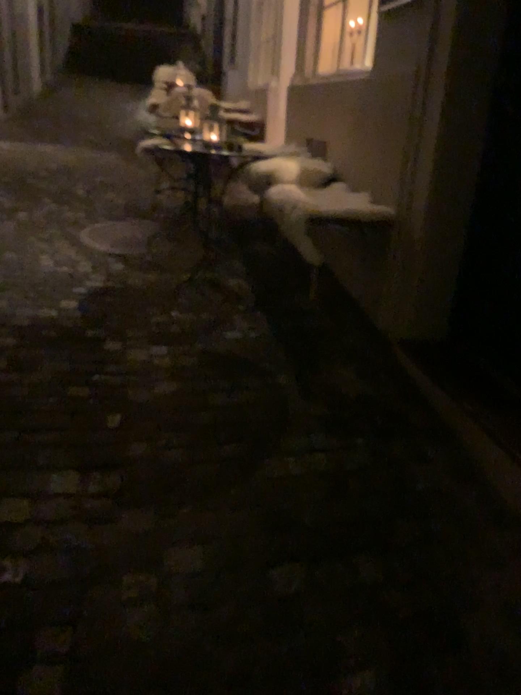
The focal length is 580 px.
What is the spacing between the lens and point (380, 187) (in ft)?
9.10

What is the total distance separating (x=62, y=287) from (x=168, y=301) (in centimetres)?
58

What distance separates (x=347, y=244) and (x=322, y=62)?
1986 millimetres

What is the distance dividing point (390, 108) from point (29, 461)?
81.8 inches

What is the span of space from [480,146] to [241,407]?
1388mm

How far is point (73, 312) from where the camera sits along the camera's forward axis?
2.86 m

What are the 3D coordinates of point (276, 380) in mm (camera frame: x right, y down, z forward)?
(71, 164, 2387)

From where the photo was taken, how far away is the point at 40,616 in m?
1.36

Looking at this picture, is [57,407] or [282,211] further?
[282,211]

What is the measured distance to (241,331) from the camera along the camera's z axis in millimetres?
2777

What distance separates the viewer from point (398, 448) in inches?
78.6

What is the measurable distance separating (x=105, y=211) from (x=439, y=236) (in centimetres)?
275

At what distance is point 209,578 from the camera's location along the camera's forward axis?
4.95 feet

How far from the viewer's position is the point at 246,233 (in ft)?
13.7

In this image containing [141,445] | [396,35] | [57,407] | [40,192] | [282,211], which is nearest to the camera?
[141,445]

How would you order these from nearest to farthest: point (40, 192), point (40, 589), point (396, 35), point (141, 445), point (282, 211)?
point (40, 589)
point (141, 445)
point (396, 35)
point (282, 211)
point (40, 192)

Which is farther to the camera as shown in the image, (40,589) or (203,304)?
(203,304)

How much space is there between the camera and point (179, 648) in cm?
133

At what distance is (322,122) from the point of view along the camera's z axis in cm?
385

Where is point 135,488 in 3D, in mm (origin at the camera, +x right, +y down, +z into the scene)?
(-381, 457, 1795)

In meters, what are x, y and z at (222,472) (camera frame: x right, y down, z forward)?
(-0.12, 0.43, 1.88)

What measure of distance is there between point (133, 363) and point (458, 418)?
51.9 inches
